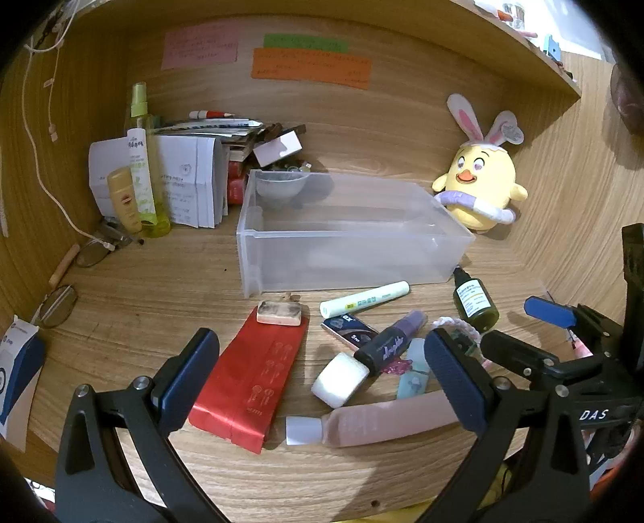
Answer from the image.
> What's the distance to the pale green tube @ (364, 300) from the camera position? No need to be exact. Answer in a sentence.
The distance between the lens and the pale green tube @ (364, 300) is 9 inches.
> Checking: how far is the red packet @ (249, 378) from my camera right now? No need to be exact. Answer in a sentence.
The red packet @ (249, 378) appears at a camera distance of 6 inches.
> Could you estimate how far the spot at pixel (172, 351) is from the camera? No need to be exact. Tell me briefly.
The spot at pixel (172, 351) sits 7 inches from the camera.
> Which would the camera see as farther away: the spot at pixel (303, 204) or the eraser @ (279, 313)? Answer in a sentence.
Comparing the spot at pixel (303, 204) with the eraser @ (279, 313), the object at greater depth is the spot at pixel (303, 204).
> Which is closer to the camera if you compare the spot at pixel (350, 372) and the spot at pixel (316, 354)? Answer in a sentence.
Comparing how far the spot at pixel (350, 372) and the spot at pixel (316, 354) are from the camera, the nearer is the spot at pixel (350, 372).
